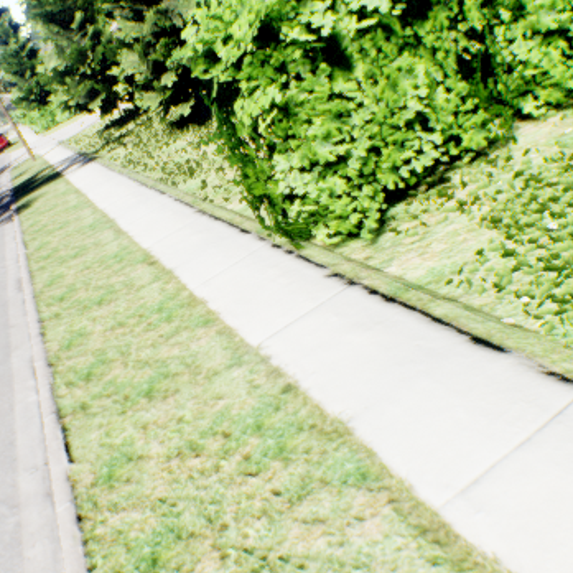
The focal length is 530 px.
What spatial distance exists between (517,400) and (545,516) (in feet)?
2.53

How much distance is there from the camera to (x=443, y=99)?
19.9 ft

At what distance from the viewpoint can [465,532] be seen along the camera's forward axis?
2.94 metres

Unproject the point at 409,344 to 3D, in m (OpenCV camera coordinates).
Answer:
(0.89, 0.43, 4.26)

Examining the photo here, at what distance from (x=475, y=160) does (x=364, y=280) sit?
264cm

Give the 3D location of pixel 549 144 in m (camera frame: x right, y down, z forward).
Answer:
(2.88, -1.63, 6.45)

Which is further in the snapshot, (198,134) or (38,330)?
(198,134)

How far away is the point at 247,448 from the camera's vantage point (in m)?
3.88

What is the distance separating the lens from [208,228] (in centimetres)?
793

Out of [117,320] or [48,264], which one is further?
[48,264]

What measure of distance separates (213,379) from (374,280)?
1764mm

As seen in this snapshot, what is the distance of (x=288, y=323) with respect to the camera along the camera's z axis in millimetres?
5047

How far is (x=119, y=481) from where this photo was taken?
13.2 ft

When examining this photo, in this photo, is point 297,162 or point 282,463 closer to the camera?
point 282,463

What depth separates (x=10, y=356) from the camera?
6.91 meters

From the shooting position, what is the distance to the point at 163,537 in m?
3.46

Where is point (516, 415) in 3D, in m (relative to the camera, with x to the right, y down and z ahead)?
(1.32, 0.75, 3.44)

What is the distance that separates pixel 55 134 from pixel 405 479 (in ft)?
131

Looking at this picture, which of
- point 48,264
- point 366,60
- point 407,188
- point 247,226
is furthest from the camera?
point 48,264

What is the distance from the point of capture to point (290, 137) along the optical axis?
17.6 ft

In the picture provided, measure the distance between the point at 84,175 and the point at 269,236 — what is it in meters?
11.9

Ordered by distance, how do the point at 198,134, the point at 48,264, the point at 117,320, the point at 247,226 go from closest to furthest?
the point at 117,320
the point at 247,226
the point at 48,264
the point at 198,134

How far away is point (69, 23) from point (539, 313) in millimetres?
23659
